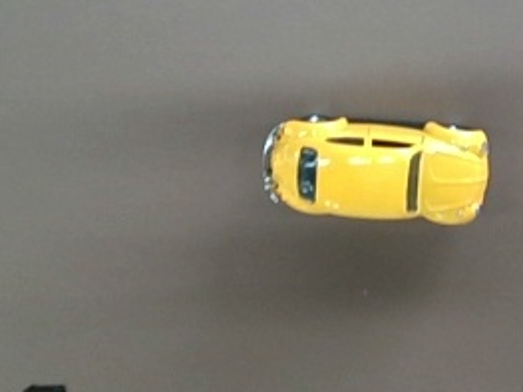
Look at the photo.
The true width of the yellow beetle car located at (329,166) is 0.05 m.
